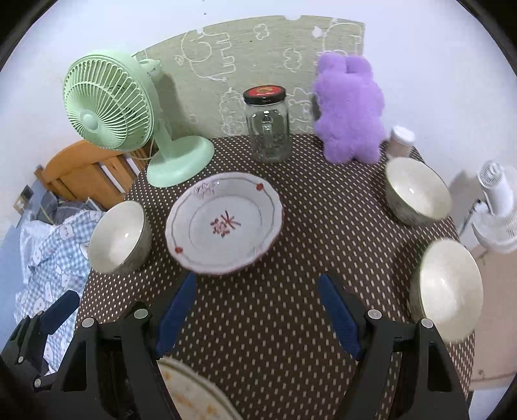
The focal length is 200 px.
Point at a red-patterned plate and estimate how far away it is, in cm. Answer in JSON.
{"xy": [225, 222], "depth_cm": 30.1}
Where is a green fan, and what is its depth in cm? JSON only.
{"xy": [110, 95], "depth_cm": 17.2}
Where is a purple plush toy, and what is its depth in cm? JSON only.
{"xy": [351, 101], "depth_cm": 26.5}
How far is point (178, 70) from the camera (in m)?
0.320
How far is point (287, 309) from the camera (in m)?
0.221
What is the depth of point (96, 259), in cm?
22.9
